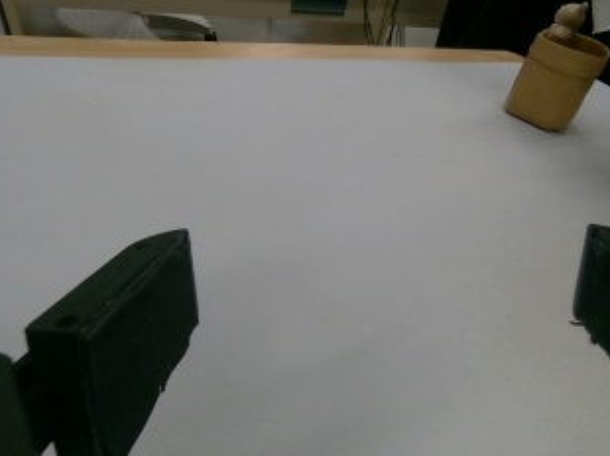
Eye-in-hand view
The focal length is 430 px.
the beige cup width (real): 6.0 centimetres
